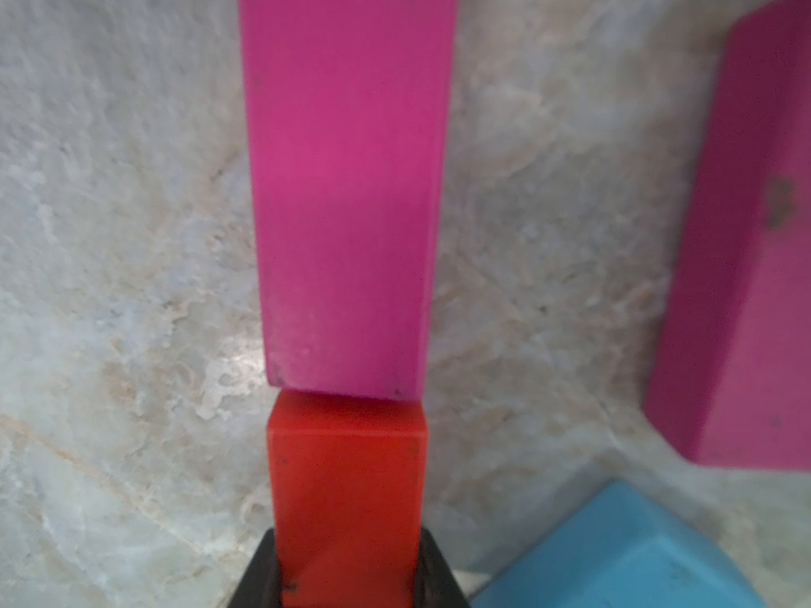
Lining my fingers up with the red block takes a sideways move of 0.1 inches to the left.
